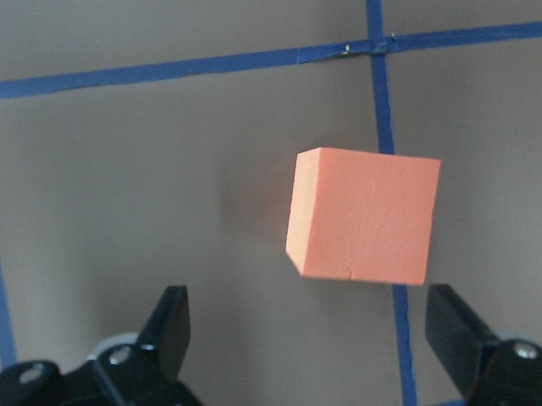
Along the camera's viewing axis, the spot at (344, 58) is 244 millimeters out.
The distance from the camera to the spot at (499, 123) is 256 millimeters.
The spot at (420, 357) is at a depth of 250 millimeters.
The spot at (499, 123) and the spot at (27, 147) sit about 290 millimeters from each other.
